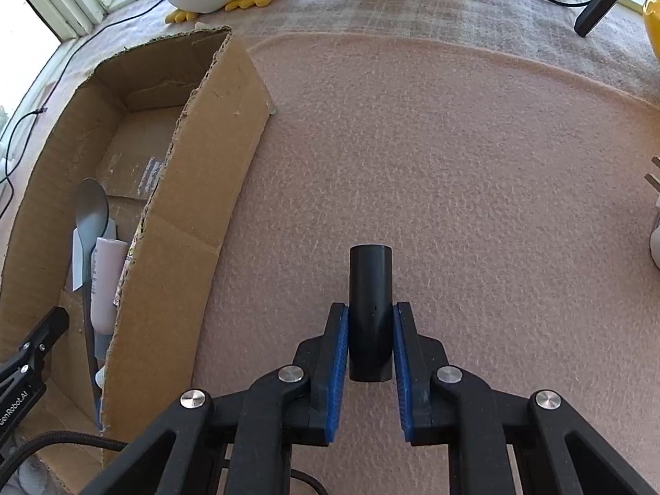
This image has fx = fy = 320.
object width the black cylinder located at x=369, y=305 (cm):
1.6
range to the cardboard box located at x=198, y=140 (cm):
12.0
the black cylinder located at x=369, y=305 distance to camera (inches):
4.5
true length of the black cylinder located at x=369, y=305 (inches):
2.1
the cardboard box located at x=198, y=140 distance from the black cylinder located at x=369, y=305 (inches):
3.9
